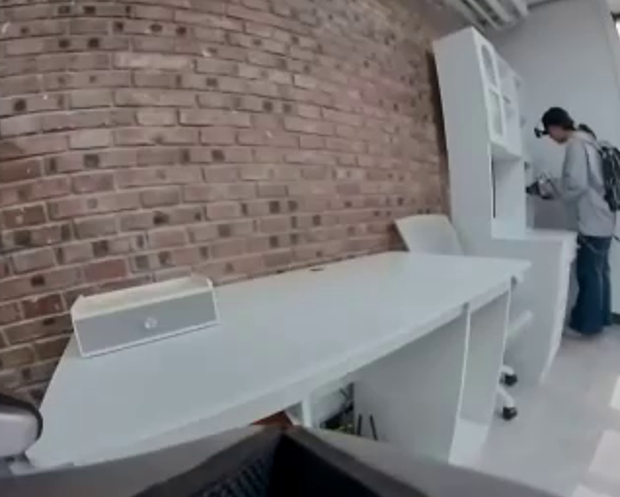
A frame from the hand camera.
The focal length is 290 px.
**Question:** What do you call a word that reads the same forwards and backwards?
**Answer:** It is called a palindrome.

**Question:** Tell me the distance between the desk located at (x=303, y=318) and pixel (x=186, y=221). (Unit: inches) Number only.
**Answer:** 19.6

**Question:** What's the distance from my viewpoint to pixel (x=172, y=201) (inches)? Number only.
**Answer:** 31.1

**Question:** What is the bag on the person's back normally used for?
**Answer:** It is used for carrying belongings hands-free.

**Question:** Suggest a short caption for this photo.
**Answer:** White office furniture by a brick wall

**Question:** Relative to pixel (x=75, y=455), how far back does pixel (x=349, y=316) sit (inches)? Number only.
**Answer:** 13.5

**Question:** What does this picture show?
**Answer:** A long white desk with a small drawer box on it stands along a brick wall, while a person wearing a cap and backpack stands by a white cabinet in the background.

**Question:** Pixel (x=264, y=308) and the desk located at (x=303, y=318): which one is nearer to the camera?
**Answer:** desk located at (x=303, y=318)

